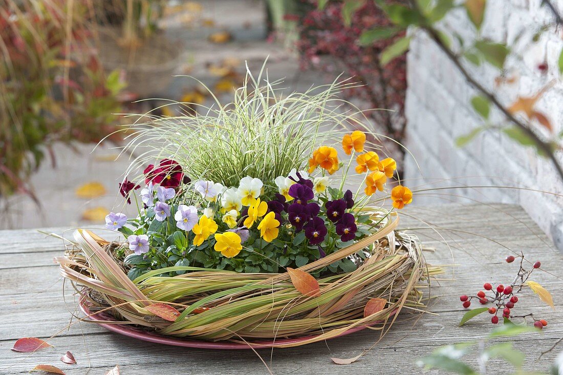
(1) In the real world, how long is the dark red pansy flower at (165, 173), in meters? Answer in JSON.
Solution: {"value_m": 0.051}
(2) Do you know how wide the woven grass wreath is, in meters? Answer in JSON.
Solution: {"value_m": 0.399}
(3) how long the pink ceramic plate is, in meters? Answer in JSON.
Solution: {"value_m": 0.320}
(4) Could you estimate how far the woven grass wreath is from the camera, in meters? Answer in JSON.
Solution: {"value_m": 1.029}
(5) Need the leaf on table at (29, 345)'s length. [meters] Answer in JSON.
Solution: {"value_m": 0.043}
